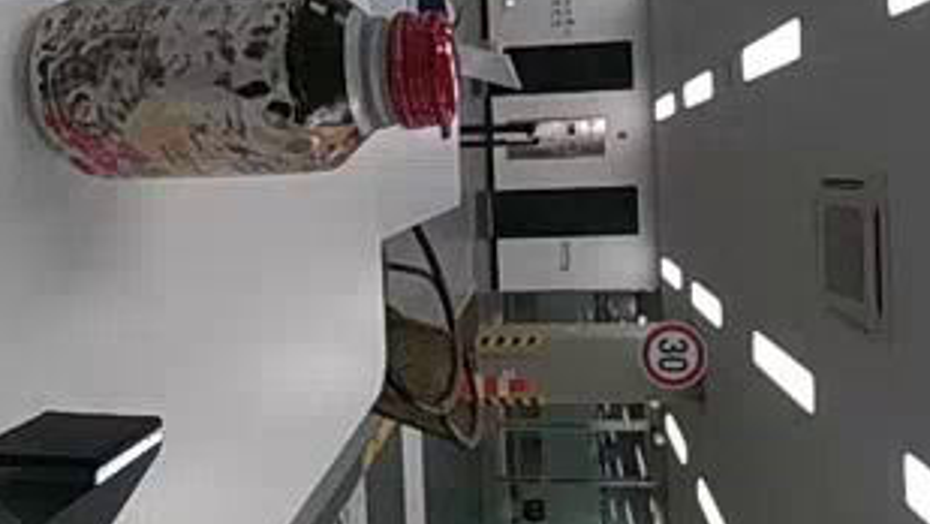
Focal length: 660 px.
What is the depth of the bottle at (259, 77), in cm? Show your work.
Real size ≈ 13.3 cm
Edge pixels: (31, 88), (455, 68)
Apparent size = √((455 − 31)² + (88 − 68)²) = 424 px
Depth = focal length × real size ÷ apparent size = 660 × 13.3 ÷ 424 = 20.7 cm
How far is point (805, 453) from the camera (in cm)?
440.6
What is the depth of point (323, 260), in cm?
48.0
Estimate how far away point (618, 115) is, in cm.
819.2
